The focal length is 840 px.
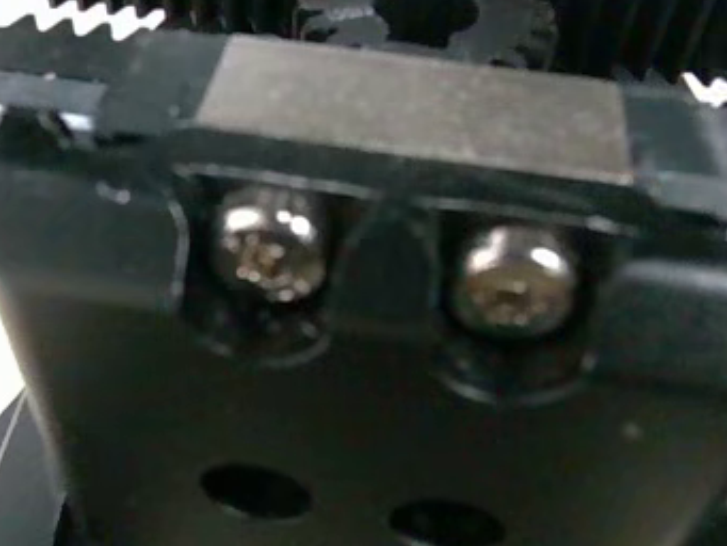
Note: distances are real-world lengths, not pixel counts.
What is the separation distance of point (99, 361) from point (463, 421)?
22 millimetres

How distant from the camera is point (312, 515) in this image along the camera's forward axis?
0.057 metres

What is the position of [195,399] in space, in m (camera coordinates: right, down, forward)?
(-0.010, 0.008, 0.052)

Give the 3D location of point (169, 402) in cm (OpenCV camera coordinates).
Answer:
(-1.2, 0.8, 5.2)

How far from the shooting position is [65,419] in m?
0.054

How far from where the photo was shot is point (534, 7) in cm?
5.9

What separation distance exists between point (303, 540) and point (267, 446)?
0.010 meters

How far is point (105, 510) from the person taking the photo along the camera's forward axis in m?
0.060

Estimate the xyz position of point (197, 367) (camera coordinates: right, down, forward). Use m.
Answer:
(-0.010, 0.006, 0.050)

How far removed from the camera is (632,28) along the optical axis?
0.068m

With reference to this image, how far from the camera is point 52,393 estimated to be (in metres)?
0.052

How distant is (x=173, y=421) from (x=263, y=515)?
11mm

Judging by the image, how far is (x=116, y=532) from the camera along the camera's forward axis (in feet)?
0.204

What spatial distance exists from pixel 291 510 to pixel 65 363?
19mm

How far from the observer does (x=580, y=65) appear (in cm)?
6.9

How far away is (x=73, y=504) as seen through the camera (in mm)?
61
